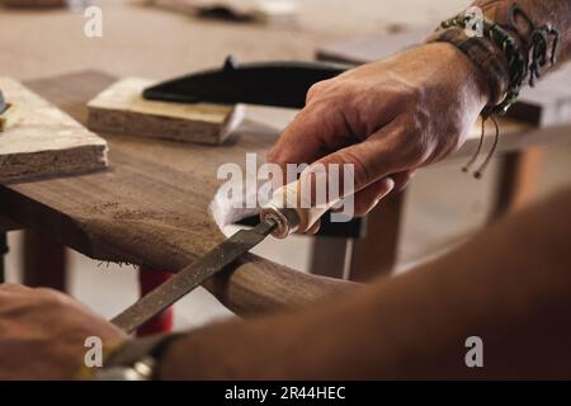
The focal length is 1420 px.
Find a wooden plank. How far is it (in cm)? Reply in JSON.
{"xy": [159, 116], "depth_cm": 125.1}
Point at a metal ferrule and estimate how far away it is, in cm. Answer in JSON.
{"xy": [281, 220], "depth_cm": 100.9}
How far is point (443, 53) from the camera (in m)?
1.13
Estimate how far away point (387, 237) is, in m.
1.67
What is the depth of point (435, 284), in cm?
75.3
